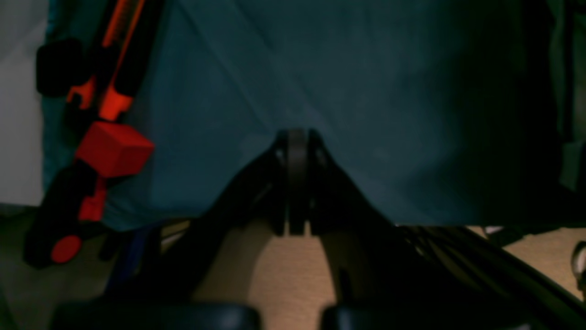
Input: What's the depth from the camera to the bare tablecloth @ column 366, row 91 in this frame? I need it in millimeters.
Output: 176 millimeters
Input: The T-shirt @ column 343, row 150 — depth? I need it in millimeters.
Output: not in frame
